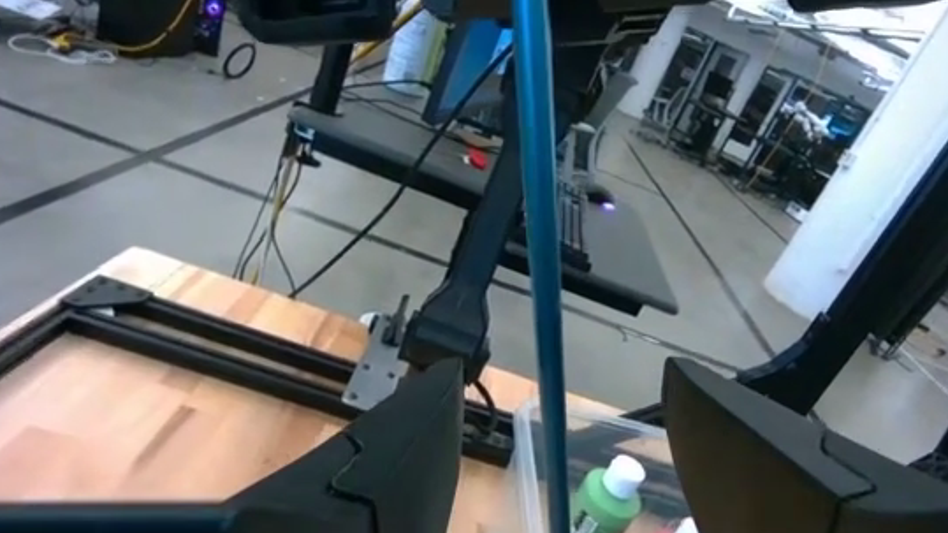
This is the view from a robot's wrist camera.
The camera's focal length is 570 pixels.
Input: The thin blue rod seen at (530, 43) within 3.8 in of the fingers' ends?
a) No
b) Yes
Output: b)
